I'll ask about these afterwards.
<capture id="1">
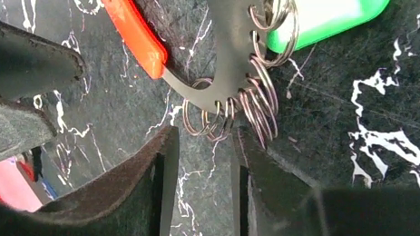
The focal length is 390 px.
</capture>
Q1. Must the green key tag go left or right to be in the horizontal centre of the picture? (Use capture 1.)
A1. left

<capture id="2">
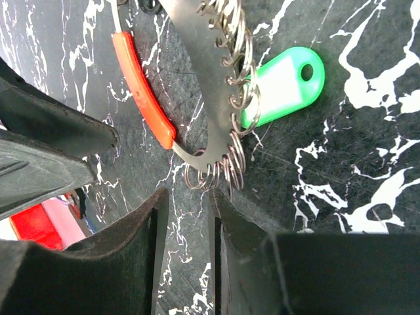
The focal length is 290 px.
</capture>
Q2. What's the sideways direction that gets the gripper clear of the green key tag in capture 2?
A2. left

